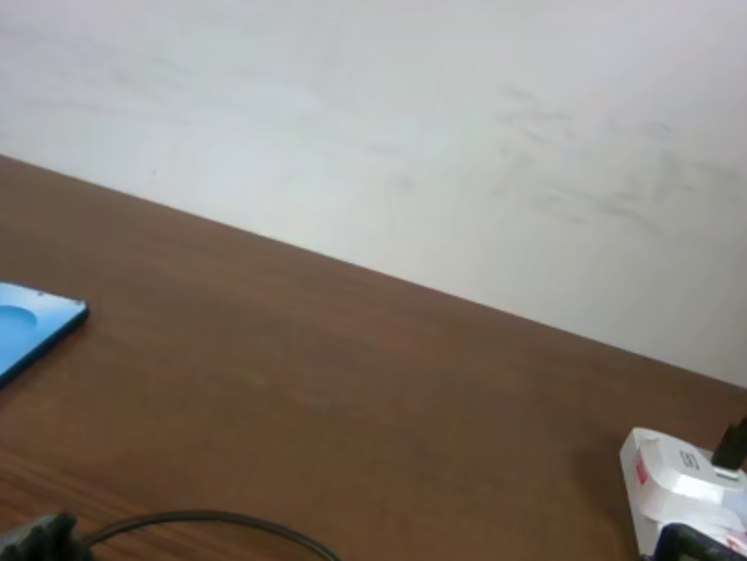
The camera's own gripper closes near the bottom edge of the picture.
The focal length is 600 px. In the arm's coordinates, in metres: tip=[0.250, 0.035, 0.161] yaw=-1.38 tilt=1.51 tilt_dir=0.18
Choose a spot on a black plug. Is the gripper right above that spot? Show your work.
Black plug: at (735, 447)
Spot straight below the gripper: below the picture
Error right in the picture ≈ 0.242 m
Error up in the picture ≈ 0.208 m
Picture right, in the arm's axes = (cos(yaw), sin(yaw)) = (cos(-1.38), sin(-1.38)) = (0.190, -0.982)
Picture up, in the arm's axes = (-sin(yaw), cos(yaw)) = (0.982, 0.190)
Move = error right × picture right + error up × picture up = 0.242 × (0.190, -0.982) + 0.208 × (0.982, 0.190) = (0.250, -0.198) m
Target = tip + move = (0.250, 0.035) + (0.250, -0.198) = (0.500, -0.163) m
Distance to move = √(0.250² + (-0.198)²) = 0.319 m
Lined up (within 0.02 m)? 0.319 ≥ 0.02, so no
